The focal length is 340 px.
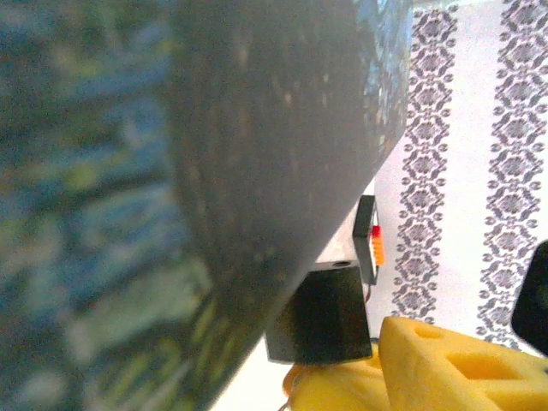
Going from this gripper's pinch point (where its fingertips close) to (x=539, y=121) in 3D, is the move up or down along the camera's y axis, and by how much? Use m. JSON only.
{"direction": "up", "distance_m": 0.170}

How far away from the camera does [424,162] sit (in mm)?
586

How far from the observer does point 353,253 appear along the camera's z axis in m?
0.43

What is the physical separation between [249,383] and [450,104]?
1.865ft

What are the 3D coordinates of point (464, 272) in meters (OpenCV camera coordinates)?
(0.325, 0.107, 0.554)

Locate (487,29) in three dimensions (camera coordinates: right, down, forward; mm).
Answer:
(363, -296, 551)

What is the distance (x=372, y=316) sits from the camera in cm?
61.2

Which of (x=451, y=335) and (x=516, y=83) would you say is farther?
(x=516, y=83)

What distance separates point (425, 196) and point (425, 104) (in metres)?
0.16

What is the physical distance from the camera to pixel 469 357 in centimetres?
7.1

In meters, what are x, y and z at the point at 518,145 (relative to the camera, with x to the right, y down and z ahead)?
(0.397, -0.099, 0.528)

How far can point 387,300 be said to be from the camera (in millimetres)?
604

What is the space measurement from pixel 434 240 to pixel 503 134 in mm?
200

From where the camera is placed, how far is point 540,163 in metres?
0.52

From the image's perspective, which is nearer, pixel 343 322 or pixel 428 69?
pixel 343 322

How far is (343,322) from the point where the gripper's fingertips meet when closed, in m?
0.02

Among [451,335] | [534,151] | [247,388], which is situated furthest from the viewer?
[534,151]

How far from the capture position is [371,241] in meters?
0.44

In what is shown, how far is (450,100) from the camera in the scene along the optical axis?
571mm

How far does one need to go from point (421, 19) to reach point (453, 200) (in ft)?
1.08

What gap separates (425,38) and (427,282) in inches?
16.83

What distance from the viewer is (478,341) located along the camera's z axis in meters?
0.07

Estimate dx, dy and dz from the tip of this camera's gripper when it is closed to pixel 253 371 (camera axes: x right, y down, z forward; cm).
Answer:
(-0.9, 6.3, 10.6)

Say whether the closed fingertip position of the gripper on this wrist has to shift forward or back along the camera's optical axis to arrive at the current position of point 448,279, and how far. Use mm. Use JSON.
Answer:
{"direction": "forward", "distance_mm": 470}

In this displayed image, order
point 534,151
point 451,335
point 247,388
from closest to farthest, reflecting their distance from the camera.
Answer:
1. point 451,335
2. point 247,388
3. point 534,151

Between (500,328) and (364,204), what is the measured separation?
12.78 inches

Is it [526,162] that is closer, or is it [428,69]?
[526,162]
